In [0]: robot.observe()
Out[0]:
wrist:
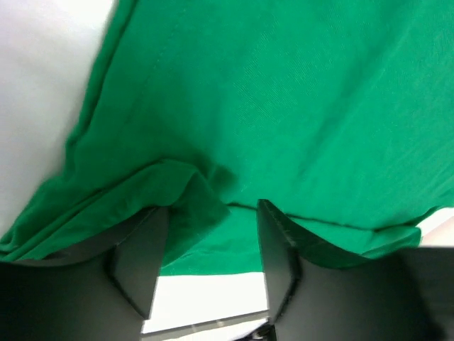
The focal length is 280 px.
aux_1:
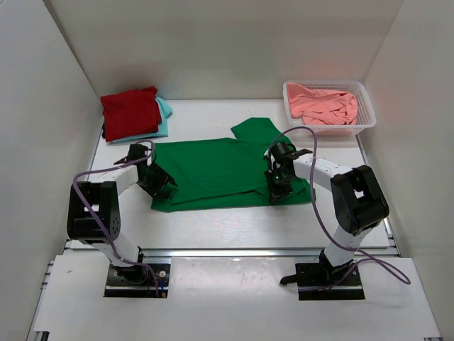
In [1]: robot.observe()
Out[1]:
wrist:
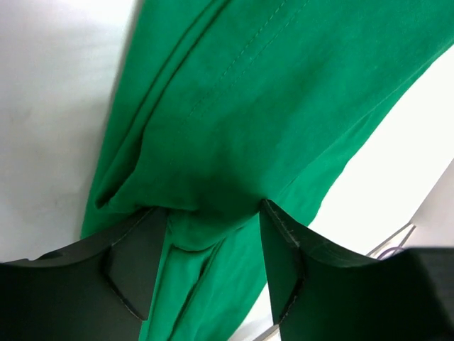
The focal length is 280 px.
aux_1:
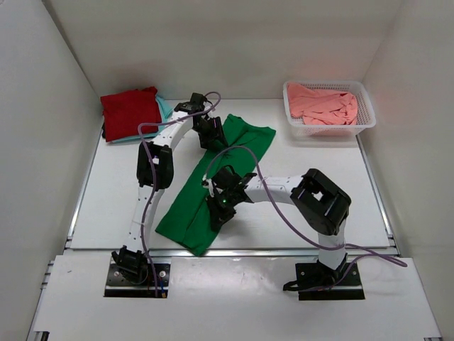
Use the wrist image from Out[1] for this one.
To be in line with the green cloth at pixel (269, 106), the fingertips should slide 0.029 metres right.
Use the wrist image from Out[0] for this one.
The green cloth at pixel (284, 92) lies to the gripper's right.
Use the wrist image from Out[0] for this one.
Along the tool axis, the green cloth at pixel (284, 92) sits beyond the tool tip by 0.034 metres.
